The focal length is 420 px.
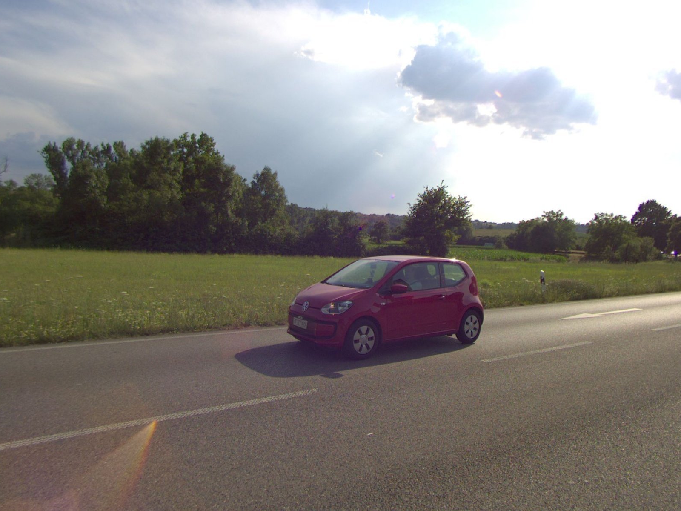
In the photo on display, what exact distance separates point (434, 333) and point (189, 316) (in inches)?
188

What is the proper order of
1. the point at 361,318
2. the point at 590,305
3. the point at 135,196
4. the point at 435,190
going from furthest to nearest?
1. the point at 435,190
2. the point at 135,196
3. the point at 590,305
4. the point at 361,318

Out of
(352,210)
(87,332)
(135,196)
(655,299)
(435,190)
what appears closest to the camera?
(87,332)

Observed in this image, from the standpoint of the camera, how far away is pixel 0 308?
6962mm

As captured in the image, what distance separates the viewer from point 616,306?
1287 centimetres

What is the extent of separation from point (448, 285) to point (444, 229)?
50.1 metres

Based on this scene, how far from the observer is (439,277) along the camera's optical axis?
757cm

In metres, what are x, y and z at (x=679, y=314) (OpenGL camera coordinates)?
(8.97, -1.51, -11.47)

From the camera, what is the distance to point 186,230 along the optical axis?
4092cm

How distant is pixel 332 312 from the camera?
693 centimetres

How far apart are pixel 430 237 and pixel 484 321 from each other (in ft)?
150

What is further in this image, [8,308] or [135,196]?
[135,196]

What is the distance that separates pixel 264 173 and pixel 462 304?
142ft

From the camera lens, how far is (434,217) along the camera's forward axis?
171 feet

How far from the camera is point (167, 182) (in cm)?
4515

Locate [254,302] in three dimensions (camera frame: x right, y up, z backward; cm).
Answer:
(-206, -109, -996)

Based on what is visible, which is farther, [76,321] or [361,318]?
[76,321]

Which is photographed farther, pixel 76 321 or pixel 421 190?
pixel 421 190

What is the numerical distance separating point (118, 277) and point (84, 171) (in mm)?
30017

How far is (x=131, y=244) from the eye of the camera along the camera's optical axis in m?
38.1

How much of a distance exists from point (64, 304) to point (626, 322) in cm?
1198

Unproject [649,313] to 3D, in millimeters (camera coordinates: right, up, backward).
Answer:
(8141, -1471, -11372)

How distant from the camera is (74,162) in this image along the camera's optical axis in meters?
37.0
